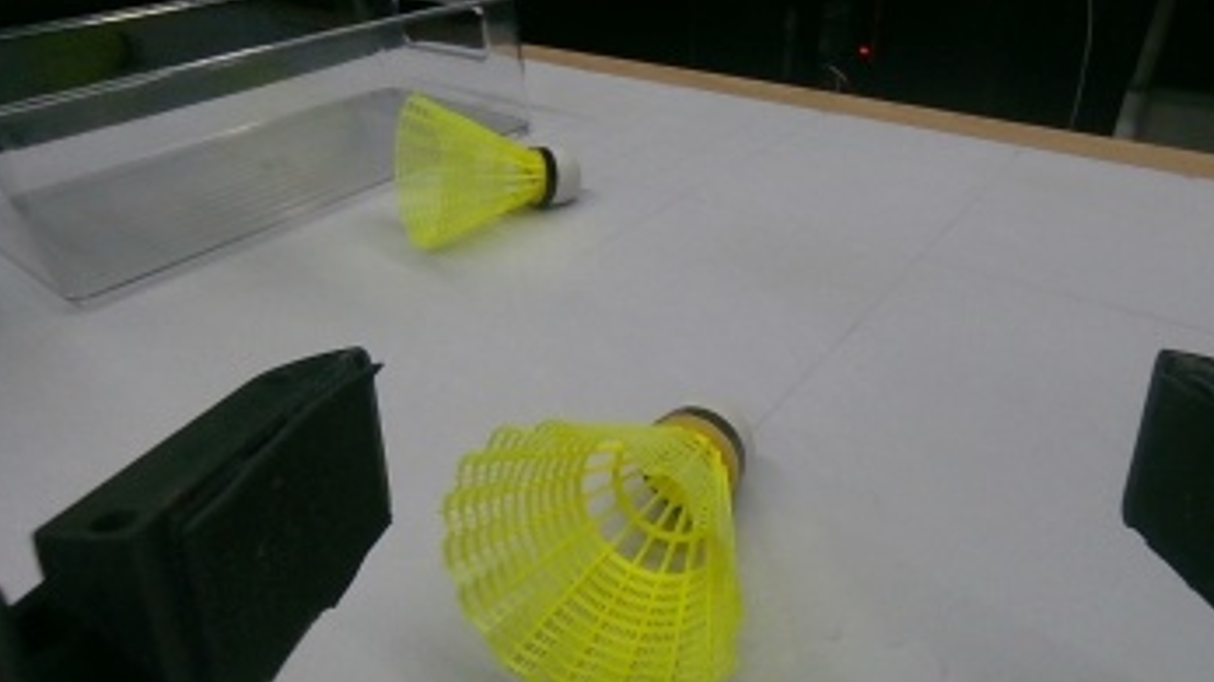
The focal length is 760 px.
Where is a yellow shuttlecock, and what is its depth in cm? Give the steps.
Location: (474, 176)
Edge pixels: (454, 240), (496, 133)
Size in the image = sqrt((496 - 454)^2 + (240 - 133)^2) = 115 px
Actual size ≈ 4.9 cm
Distance from the camera = focal length * actual size / size in the image = 760 * 4.9 / 115 = 32.4 cm
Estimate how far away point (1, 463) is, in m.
0.222
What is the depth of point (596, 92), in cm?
50.7
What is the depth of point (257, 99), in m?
0.312
